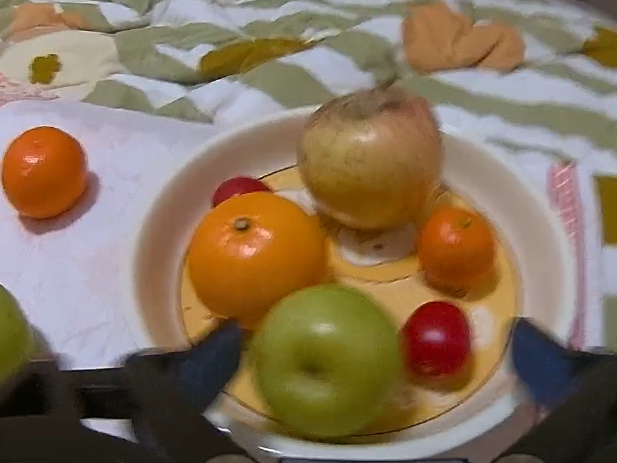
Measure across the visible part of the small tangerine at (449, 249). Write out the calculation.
Physical size ≈ 3.6 cm
Endpoints: (417, 243), (494, 259)
Size in the image = √((494 − 417)² + (259 − 243)²) = 79 px
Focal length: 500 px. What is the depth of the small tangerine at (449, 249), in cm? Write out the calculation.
Depth = focal length × physical size / size in the image = 500 × 3.6 / 79 = 22.8 cm
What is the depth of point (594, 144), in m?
0.630
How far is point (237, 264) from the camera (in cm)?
18.2
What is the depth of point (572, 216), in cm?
27.8
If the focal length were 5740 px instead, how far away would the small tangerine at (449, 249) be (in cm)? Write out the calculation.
Depth = focal length × physical size / size in the image = 5740 × 3.6 / 79 = 261.6 cm
